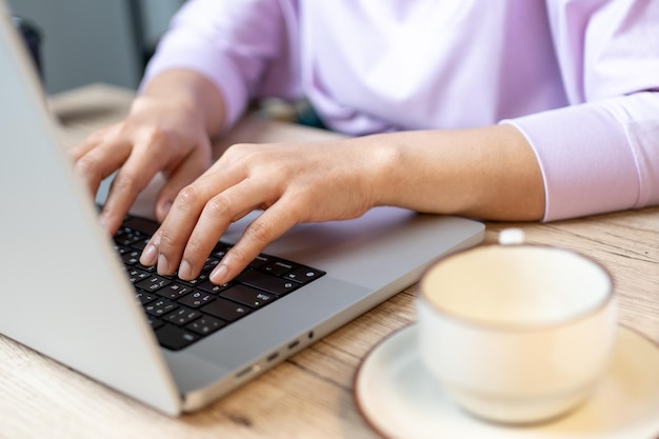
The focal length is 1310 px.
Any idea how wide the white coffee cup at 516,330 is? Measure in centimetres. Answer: Close to 9.2 centimetres.
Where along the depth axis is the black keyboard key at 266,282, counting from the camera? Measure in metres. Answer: 0.788 metres or so.
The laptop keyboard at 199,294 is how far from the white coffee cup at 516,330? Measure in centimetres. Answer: They're about 24.4 centimetres apart.
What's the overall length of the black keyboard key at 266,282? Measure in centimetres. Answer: I'd put the black keyboard key at 266,282 at 3.7 centimetres.
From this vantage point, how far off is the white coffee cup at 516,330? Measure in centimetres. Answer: Around 59.4 centimetres.
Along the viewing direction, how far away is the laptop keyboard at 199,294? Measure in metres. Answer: Roughly 0.777 metres from the viewpoint.
